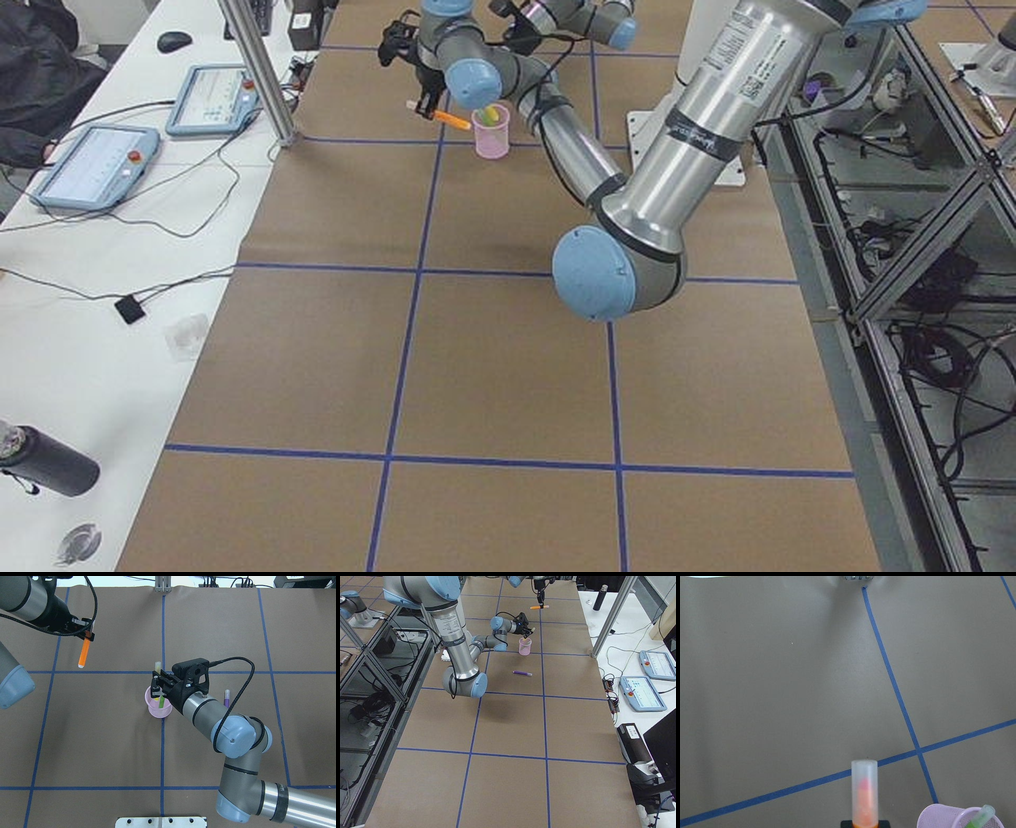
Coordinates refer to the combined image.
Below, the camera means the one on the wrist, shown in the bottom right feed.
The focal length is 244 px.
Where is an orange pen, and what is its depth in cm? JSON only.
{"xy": [864, 797], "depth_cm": 17.1}
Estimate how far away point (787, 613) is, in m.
0.460
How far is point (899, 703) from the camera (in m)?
0.461
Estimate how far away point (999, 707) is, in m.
0.511
